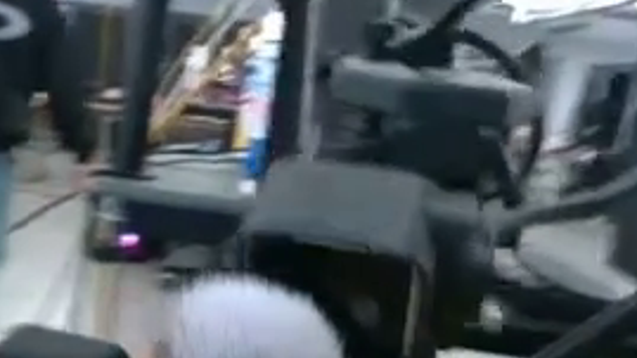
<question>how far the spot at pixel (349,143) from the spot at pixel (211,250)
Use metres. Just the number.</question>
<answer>0.64</answer>
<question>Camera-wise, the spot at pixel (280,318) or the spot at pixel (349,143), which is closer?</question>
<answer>spot at pixel (280,318)</answer>
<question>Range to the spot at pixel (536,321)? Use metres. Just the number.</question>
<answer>0.93</answer>
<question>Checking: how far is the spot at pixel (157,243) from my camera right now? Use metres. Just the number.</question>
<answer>0.91</answer>
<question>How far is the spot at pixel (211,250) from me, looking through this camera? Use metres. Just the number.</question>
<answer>0.87</answer>
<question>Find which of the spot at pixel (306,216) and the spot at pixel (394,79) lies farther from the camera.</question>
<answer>spot at pixel (394,79)</answer>
